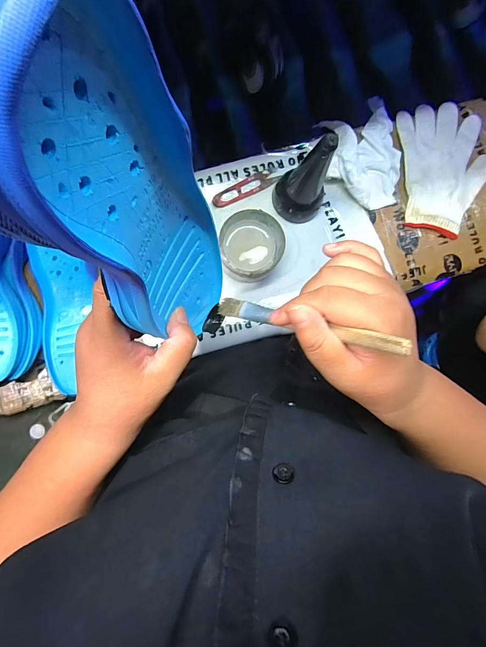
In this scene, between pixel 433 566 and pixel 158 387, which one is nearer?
pixel 433 566

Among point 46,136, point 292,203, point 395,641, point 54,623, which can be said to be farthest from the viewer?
point 292,203

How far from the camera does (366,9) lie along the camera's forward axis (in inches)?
22.44

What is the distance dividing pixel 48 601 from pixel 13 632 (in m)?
0.016

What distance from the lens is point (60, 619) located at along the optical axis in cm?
15.0

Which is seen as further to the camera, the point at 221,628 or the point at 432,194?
the point at 432,194

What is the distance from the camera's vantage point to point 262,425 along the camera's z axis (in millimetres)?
213

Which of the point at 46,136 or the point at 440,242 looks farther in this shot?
the point at 440,242

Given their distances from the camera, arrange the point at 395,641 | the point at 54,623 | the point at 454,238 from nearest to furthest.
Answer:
the point at 395,641 < the point at 54,623 < the point at 454,238

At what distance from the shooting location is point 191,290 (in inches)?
10.11

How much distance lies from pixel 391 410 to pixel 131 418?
0.186 metres

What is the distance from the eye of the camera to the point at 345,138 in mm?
468

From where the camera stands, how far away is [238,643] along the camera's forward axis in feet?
0.449

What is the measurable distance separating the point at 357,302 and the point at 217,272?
11.9cm

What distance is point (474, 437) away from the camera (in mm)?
241

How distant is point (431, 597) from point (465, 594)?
0.045 feet

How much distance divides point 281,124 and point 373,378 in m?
0.490

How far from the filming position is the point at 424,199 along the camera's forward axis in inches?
18.92

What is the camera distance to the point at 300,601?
148 mm

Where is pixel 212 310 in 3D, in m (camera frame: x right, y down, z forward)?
(-0.027, -0.011, 0.289)

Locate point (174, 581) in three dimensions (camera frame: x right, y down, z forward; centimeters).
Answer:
(-3.1, 11.5, 14.6)

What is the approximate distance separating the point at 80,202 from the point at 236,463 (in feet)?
0.510

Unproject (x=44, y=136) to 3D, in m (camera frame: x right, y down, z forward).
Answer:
(-0.059, -0.056, 0.099)
